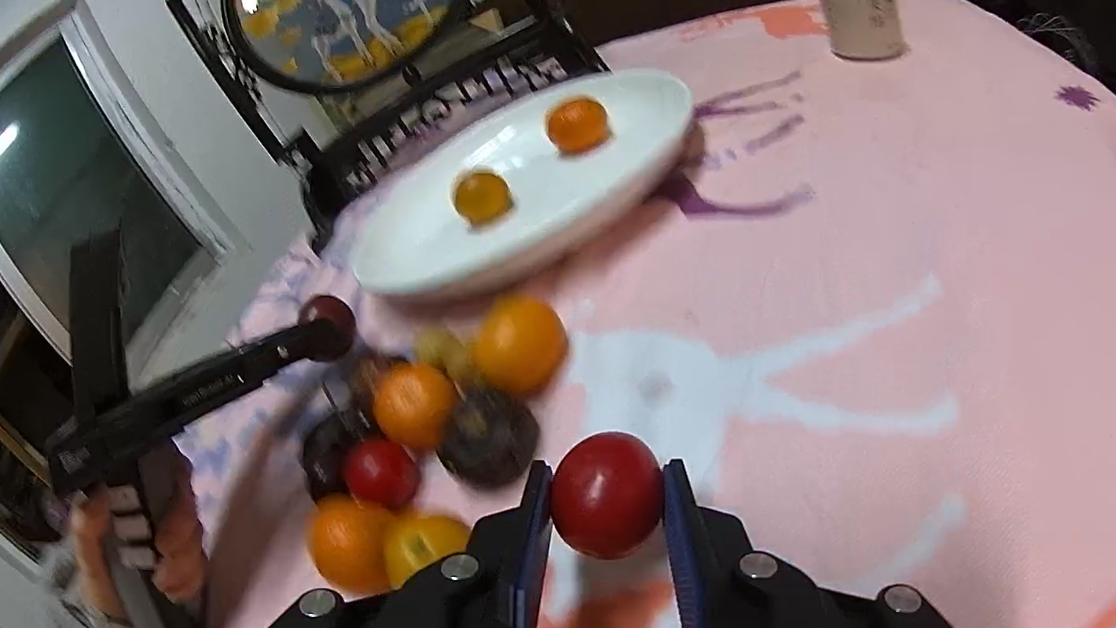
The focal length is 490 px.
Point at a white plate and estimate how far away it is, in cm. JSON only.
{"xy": [418, 249], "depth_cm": 33.3}
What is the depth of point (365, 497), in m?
0.176
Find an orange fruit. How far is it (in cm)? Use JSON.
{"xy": [413, 402], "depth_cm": 19.2}
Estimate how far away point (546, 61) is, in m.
0.472
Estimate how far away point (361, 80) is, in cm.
42.6
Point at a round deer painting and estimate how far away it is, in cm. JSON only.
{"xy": [326, 1], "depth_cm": 35.1}
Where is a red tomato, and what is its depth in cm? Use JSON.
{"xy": [606, 486], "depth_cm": 10.7}
